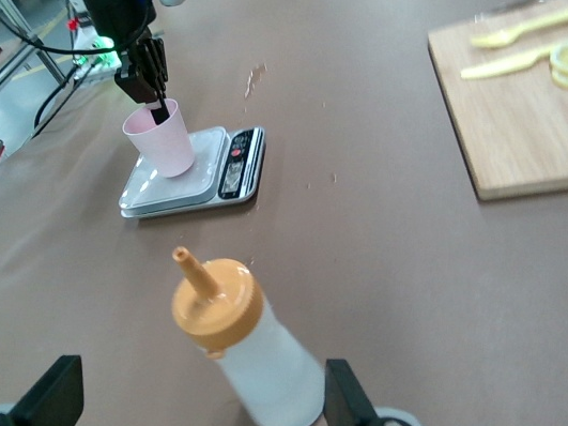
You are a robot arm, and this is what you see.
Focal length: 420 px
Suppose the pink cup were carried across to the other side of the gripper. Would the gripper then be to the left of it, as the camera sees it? yes
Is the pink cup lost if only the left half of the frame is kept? no
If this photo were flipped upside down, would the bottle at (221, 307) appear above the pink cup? yes
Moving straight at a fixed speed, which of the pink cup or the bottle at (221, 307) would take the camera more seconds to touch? the pink cup
